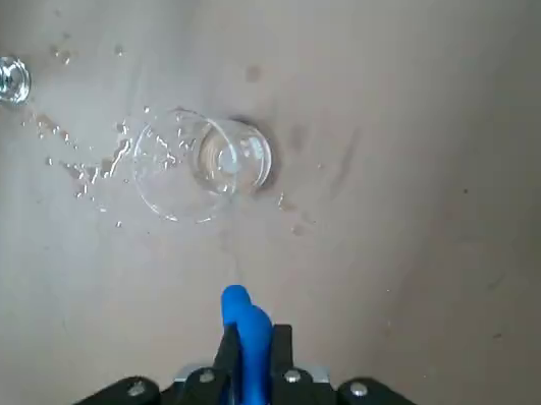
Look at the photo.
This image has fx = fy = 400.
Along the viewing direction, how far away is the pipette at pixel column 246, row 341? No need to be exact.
134 millimeters
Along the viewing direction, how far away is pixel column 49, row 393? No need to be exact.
554 millimeters
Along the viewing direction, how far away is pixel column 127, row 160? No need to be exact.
467 millimeters
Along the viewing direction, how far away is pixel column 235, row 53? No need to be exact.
417 millimeters
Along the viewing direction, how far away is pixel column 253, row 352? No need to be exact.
131 millimeters
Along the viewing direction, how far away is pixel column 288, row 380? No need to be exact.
106 millimeters
